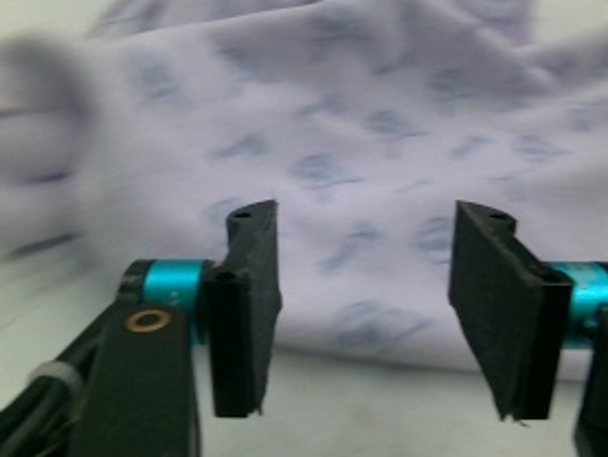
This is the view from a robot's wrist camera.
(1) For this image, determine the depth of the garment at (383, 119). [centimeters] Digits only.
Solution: 24.0
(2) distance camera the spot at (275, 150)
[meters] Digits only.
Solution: 0.214
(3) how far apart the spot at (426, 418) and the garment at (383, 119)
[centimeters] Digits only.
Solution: 14.7
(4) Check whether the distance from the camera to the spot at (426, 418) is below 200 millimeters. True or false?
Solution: true
